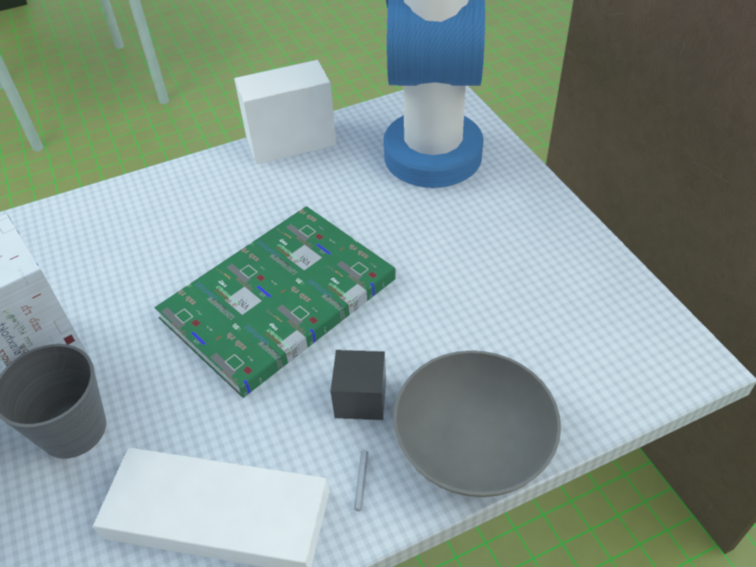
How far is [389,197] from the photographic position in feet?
3.085

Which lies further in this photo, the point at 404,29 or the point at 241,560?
the point at 404,29

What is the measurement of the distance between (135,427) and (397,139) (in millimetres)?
478

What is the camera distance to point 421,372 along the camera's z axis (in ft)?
2.328

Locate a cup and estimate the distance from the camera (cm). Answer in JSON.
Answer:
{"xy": [50, 395], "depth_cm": 72.9}

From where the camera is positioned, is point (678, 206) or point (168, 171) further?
point (678, 206)

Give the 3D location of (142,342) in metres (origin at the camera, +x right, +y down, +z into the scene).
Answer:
(-0.252, 0.064, 0.800)

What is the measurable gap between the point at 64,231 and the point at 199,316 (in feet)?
0.826

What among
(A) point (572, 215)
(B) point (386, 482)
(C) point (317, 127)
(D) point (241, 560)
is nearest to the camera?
(D) point (241, 560)

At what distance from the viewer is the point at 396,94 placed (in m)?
1.087

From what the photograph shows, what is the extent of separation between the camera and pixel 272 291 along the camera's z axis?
0.817 meters

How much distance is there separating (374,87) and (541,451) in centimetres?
173.6

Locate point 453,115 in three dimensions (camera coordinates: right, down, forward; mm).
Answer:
(92, -204, 903)

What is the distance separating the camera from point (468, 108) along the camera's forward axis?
41.70 inches

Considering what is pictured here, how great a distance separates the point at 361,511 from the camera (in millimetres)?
665

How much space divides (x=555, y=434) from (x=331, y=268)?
312 mm

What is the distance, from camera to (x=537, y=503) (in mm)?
1345

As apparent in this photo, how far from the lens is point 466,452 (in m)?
0.695
